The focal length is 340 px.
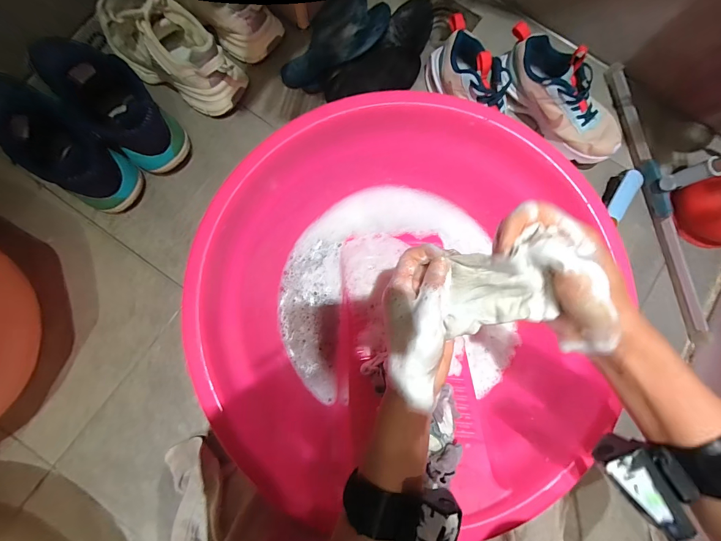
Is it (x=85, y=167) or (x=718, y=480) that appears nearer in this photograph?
(x=718, y=480)

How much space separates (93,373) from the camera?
1.663 ft

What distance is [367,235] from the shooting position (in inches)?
20.83

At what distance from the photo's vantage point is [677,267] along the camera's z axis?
553 millimetres

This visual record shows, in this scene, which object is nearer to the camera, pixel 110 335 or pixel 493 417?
pixel 493 417

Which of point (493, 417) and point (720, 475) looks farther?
point (493, 417)

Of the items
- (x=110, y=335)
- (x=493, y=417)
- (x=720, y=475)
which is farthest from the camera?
(x=110, y=335)

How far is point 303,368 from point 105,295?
0.331 meters

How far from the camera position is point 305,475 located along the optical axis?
0.369 metres

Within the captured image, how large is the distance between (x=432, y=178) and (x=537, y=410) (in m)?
0.341

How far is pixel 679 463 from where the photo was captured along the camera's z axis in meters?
0.247

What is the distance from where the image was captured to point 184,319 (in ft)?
1.197

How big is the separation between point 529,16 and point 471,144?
38.2 centimetres

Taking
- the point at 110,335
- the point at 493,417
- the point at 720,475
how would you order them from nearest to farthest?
the point at 720,475 < the point at 493,417 < the point at 110,335

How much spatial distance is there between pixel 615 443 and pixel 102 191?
0.675 metres

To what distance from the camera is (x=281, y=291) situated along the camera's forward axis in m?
0.509

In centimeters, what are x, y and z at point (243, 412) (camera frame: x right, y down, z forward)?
(-12.8, 15.6, 37.3)

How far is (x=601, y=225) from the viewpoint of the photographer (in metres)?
0.399

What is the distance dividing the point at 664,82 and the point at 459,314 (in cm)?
61.9

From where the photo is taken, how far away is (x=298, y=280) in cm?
51.7

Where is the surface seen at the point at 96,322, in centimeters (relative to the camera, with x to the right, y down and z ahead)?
(-40.7, 8.0, 52.4)

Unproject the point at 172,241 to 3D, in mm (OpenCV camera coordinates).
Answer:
(-302, -47, 545)

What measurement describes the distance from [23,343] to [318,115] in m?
0.497
